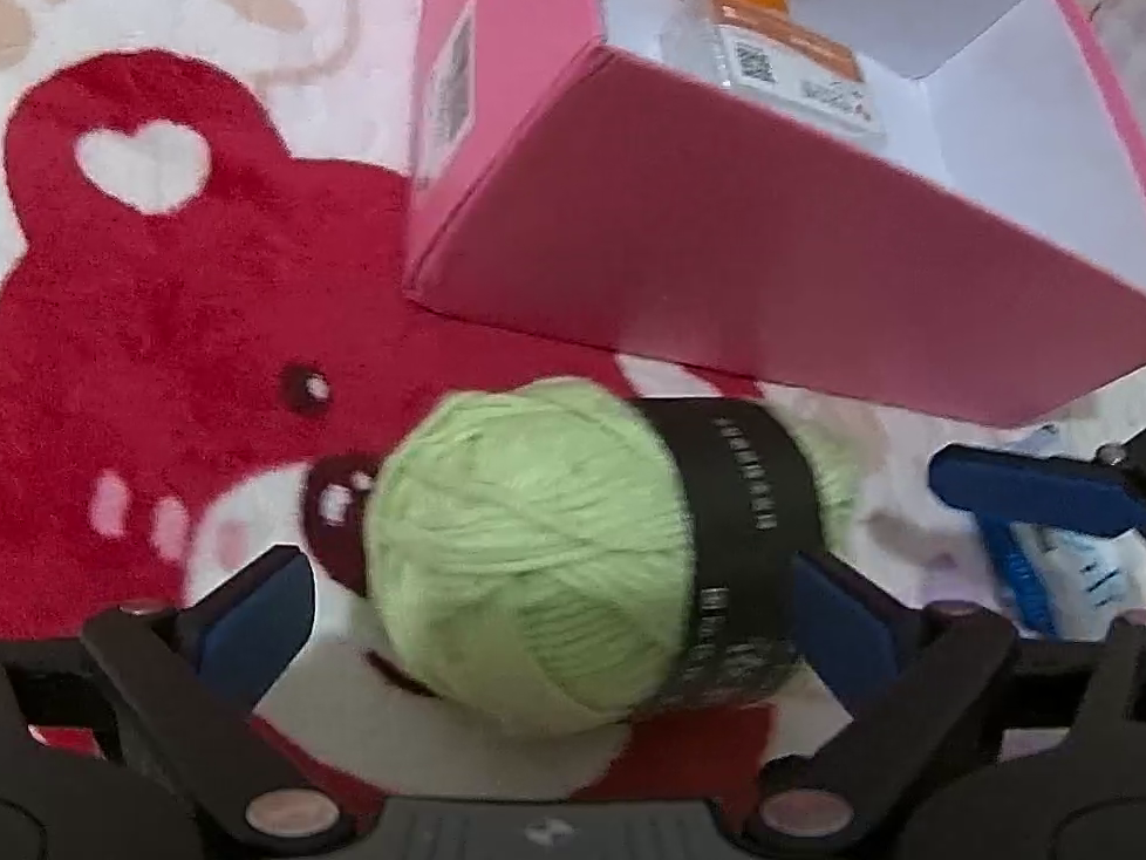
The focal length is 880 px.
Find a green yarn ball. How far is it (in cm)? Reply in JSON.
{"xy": [523, 529], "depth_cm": 16.1}
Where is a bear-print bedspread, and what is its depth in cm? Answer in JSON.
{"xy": [2, 137], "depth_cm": 18.7}
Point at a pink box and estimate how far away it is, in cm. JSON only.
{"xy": [986, 268], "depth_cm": 22.1}
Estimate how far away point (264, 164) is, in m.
0.23
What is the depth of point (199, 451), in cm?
19.3
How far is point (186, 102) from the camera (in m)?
0.23
